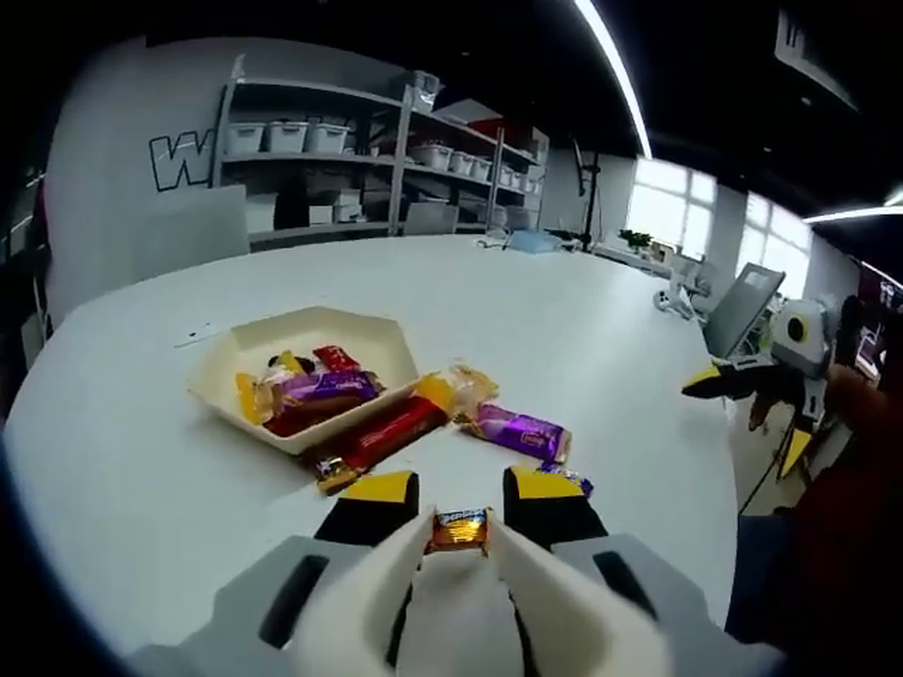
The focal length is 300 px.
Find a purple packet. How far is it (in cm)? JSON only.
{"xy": [543, 440], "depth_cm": 20.0}
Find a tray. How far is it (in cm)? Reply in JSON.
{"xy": [374, 342], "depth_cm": 31.1}
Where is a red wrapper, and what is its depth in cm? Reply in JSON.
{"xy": [333, 358], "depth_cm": 25.9}
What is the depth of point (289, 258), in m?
0.710
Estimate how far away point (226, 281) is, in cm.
49.8
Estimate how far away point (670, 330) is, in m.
0.523
